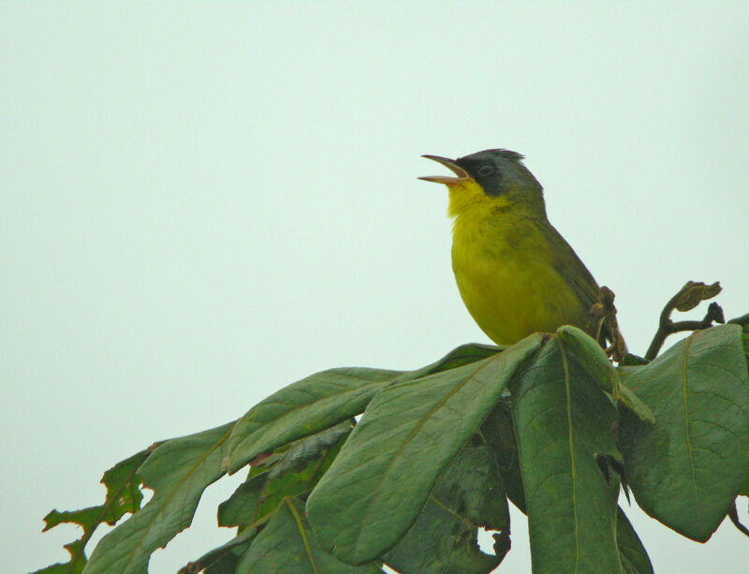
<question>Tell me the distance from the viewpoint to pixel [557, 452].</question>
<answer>31.8 cm</answer>
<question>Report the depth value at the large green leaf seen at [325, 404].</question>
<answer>34.4 cm</answer>
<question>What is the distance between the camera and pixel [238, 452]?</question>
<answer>34.2 cm</answer>
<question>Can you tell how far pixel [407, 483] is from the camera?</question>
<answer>30.7 cm</answer>
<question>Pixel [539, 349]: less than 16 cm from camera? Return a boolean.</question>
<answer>False</answer>
